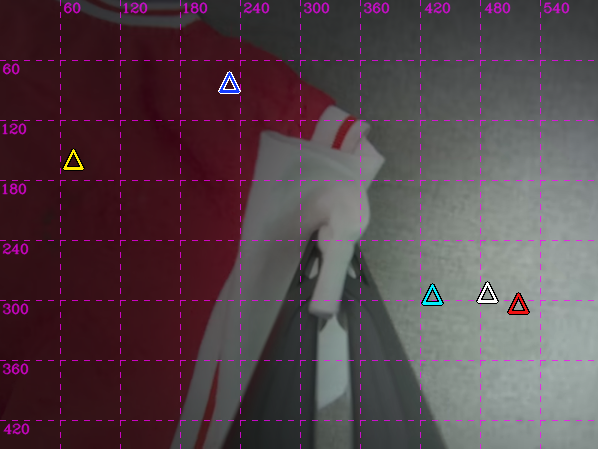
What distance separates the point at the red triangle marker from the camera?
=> roughly 13.9 cm
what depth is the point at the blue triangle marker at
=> roughly 13.2 cm
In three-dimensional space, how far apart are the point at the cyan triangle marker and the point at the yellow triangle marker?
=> roughly 18.3 cm
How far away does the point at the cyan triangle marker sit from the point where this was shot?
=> roughly 14.0 cm
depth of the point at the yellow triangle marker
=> roughly 15.2 cm
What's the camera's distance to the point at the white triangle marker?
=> roughly 13.9 cm
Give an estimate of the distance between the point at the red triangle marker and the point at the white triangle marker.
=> roughly 1.8 cm
